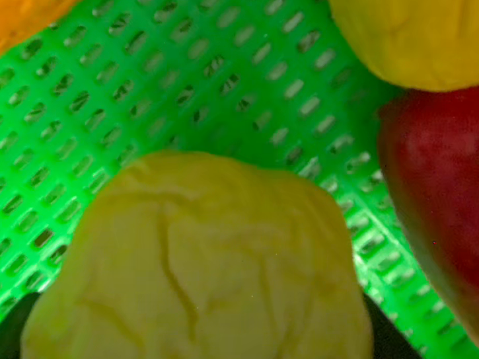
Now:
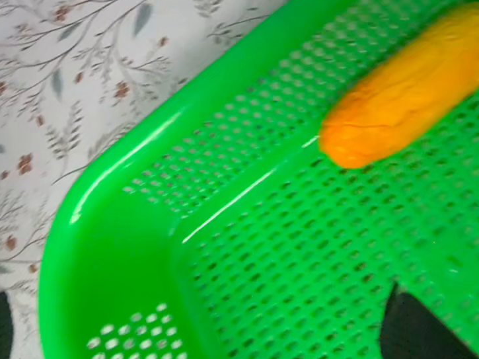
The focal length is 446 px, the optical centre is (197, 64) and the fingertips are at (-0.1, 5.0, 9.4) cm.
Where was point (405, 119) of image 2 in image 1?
out of view
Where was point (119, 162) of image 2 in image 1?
out of view
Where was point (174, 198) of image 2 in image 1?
out of view
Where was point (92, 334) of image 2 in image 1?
out of view
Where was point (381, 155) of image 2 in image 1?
[20, 30]
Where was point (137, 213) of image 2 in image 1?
out of view
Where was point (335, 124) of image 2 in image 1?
out of view
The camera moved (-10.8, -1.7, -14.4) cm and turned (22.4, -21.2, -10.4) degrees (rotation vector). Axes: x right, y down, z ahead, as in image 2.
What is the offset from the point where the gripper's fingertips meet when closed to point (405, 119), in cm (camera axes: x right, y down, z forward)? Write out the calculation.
In image 1: out of view, so can't triangulate
Depth by eye ≈ 24.4 cm
Right of the camera ≈ 11.4 cm
Down from the camera ≈ 2.8 cm
Offset = (right, down, depth) - fingertips = (11.4, 2.8, 24.4) - (-0.1, 5.0, 9.4) = (11.5, -2.2, 15.0) cm
Between the fingers? no
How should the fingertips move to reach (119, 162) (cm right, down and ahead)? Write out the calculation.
In image 1: out of view, so can't triangulate
Depth by eye ≈ 24.0 cm
Right of the camera ≈ -4.2 cm
Down from the camera ≈ 5.0 cm
Offset = (right, down, depth) - fingertips = (-4.2, 5.0, 24.0) - (-0.1, 5.0, 9.4) = (-4.1, 0.0, 14.6) cm
Between the fingers? no
